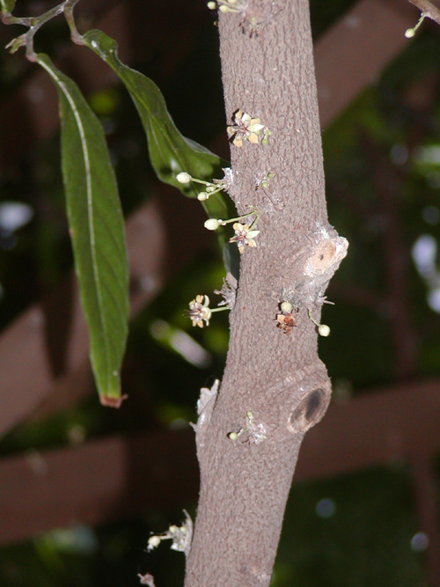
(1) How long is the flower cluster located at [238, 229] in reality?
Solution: Around 2.3 centimeters
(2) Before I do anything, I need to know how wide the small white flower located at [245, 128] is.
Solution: Around 1.5 centimeters
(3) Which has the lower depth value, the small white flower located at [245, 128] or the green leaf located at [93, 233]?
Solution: The small white flower
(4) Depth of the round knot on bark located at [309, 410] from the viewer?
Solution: Around 45.7 centimeters
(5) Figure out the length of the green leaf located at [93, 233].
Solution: Around 18.6 centimeters
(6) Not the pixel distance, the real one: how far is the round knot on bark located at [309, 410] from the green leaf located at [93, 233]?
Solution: Around 15.7 centimeters
